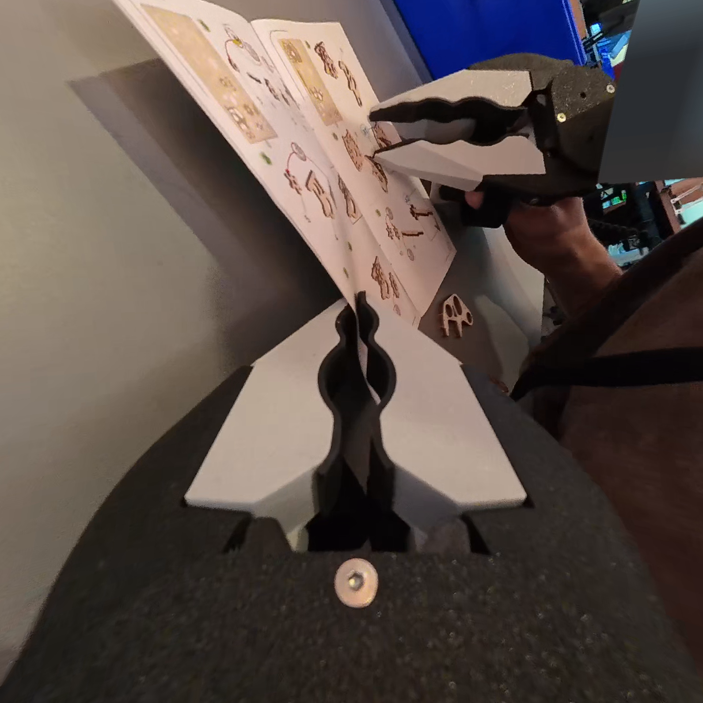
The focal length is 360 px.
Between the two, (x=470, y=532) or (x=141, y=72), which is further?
(x=141, y=72)

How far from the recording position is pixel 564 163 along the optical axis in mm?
207

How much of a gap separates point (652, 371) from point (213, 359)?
22.4 cm

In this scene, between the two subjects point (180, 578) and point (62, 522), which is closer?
point (180, 578)

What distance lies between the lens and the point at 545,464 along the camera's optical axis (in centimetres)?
7.1

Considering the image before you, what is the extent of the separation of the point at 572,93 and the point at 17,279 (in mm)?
285

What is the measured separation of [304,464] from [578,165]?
237mm

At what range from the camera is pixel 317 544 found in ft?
0.440

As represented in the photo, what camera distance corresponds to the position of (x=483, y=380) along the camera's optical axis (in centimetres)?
9.1

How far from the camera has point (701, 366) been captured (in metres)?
0.170

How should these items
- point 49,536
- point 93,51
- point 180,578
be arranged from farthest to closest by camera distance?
point 93,51
point 49,536
point 180,578

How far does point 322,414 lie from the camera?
8.2 centimetres

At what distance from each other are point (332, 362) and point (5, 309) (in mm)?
77

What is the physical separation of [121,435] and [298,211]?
3.41 inches

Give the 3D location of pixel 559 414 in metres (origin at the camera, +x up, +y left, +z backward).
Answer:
(-0.044, -0.148, -0.250)

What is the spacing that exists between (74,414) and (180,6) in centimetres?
12.8

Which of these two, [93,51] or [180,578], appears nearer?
[180,578]

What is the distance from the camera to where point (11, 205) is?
0.289ft

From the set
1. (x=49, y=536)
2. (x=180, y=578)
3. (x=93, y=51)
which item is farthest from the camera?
(x=93, y=51)

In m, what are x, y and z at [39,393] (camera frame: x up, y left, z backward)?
(-0.010, 0.073, -0.086)

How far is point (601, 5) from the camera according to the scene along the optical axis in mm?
2409

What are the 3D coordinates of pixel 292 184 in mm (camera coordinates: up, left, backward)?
(60, 21, -126)

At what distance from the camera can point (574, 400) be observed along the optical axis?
0.234m
